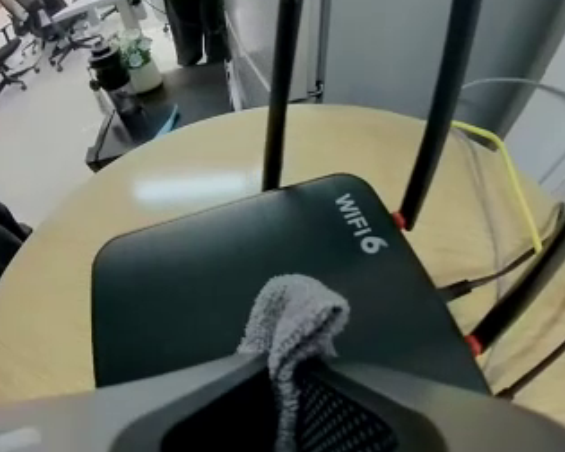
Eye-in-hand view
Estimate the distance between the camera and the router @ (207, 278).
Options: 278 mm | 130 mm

130 mm

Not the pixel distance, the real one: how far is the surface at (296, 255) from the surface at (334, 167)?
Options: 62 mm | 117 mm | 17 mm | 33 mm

117 mm

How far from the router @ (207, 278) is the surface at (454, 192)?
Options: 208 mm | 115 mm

208 mm

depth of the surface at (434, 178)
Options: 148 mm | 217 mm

217 mm

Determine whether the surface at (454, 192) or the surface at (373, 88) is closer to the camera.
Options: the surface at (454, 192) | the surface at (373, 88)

the surface at (454, 192)

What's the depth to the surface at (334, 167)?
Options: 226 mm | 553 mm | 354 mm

226 mm

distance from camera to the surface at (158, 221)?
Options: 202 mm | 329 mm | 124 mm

202 mm

